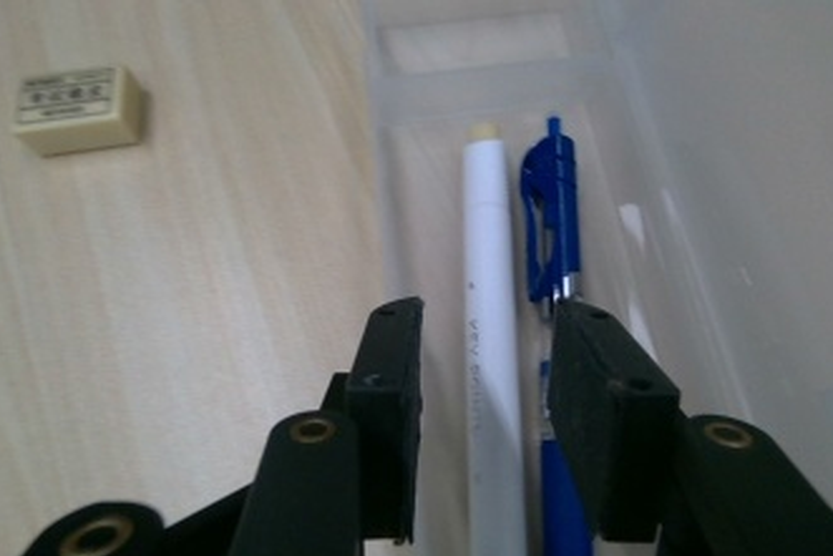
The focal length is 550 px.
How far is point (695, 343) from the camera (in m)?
0.146
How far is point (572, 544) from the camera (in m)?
0.118
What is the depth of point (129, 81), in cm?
17.0
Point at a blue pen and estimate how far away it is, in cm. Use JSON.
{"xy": [554, 200], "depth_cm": 15.0}
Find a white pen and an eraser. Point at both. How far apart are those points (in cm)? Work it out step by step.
White pen: pixel (491, 227), depth ≈ 14.6 cm
Eraser: pixel (76, 109), depth ≈ 16.2 cm
Offset in the image plane ≈ 12.8 cm
Depth offset = 16.2 - 14.6 = 1.6 cm
Straight-line distance = sqrt(offset in the image plane^2 + depth offset^2) = sqrt(12.8^2 + 1.6^2) = 12.9 cm
